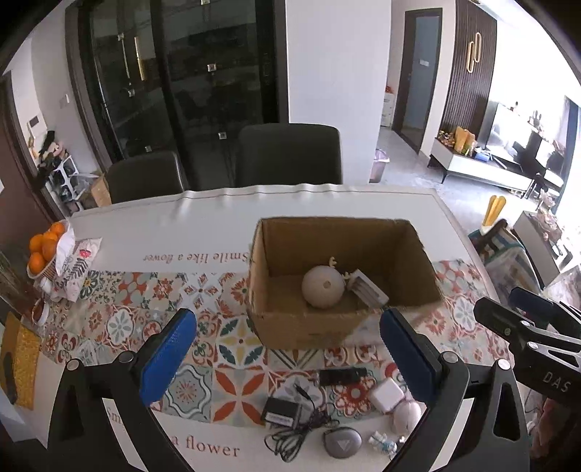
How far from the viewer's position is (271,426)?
0.256 meters

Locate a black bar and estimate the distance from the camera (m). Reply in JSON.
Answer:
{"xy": [343, 376], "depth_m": 0.286}

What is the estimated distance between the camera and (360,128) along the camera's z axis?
4.135 ft

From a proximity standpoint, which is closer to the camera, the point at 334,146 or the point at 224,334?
the point at 224,334

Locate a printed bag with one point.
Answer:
(78,265)

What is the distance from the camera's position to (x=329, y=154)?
28.53 inches

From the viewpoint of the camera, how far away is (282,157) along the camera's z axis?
0.737 meters

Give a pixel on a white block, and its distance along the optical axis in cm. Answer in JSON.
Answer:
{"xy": [367, 289], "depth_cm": 34.5}

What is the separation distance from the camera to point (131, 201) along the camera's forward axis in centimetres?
63.5

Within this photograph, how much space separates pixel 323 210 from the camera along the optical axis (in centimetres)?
55.7

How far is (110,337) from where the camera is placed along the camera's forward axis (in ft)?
1.092

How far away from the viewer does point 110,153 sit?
4.273 feet

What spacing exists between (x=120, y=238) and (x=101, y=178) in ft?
4.753

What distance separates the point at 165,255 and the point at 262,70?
4.010 feet

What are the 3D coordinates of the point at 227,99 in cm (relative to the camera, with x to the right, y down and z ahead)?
(-39.2, -95.3, 117.5)

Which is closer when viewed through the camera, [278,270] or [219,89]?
[278,270]

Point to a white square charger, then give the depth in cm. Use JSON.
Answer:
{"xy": [387, 394], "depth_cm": 25.5}

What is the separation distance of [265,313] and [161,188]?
657 millimetres

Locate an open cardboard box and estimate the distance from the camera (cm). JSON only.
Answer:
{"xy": [418, 269], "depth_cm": 28.4}

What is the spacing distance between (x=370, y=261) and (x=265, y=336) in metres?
0.227

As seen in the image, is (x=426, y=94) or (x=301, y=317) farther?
(x=426, y=94)

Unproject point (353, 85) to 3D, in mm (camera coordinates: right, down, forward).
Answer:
(391, -963, 1036)
